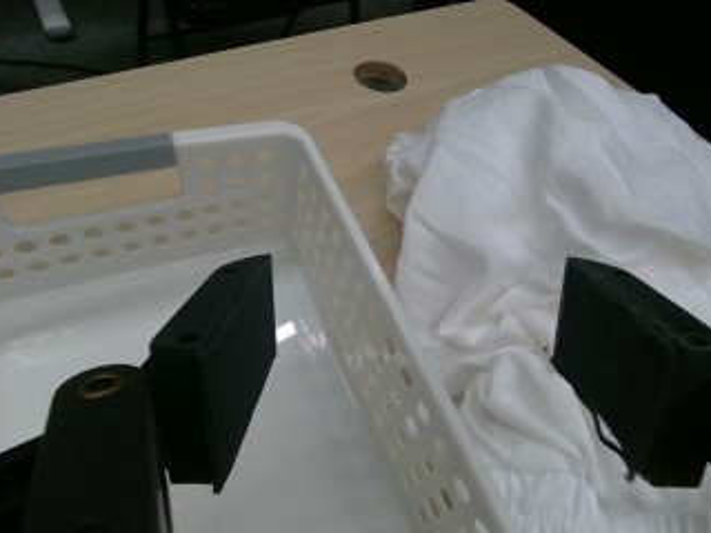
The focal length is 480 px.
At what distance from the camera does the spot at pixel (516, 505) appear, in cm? Looks like 20.0 cm.
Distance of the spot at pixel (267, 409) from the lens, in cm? Around 25.3 cm.
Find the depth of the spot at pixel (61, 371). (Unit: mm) 251 mm, roughly.
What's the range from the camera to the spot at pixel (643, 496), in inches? Around 8.0 in.
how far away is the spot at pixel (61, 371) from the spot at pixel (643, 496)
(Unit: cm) Straight line: 28.3 cm.
